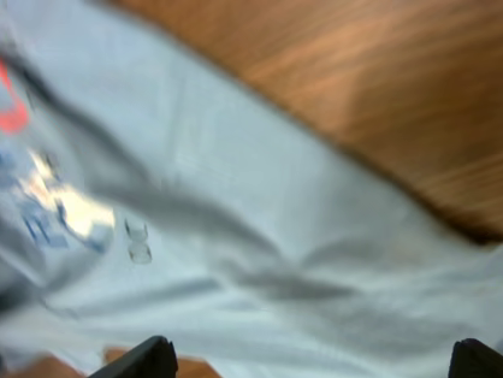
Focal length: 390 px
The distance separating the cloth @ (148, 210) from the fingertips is 0.20 m.
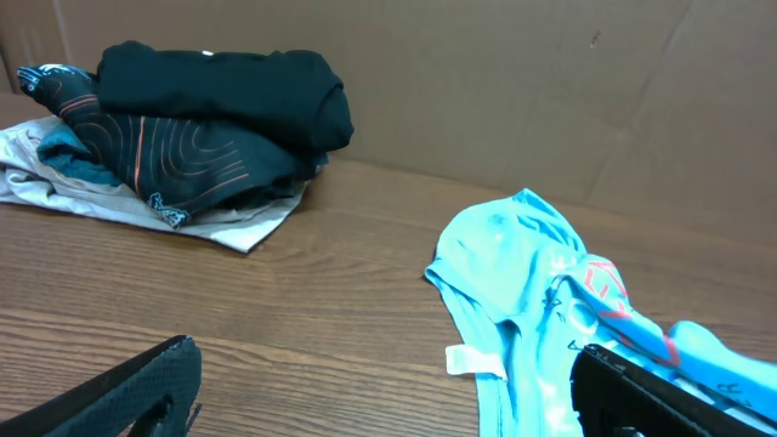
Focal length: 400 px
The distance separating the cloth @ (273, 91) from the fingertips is 0.35 m.
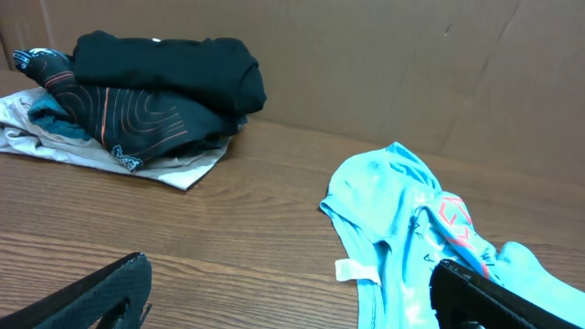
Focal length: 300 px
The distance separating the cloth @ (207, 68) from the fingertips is 0.35 m.
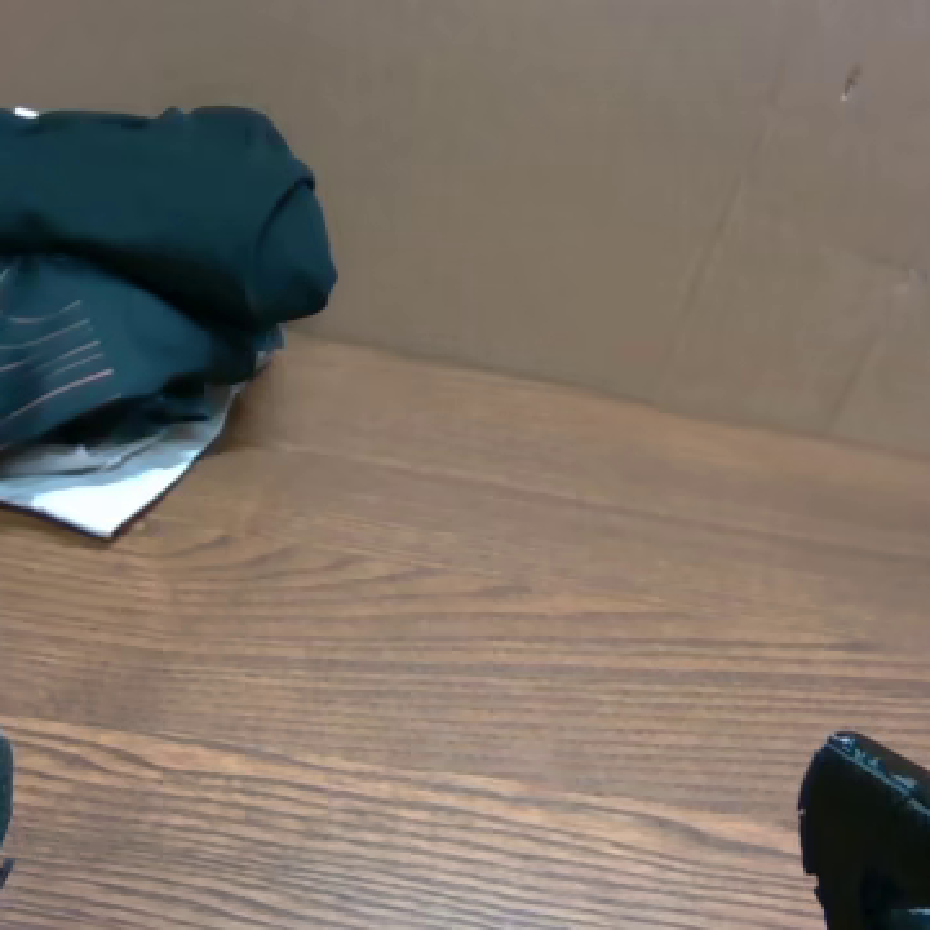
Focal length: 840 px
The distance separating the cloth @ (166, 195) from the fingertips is 0.35 m.
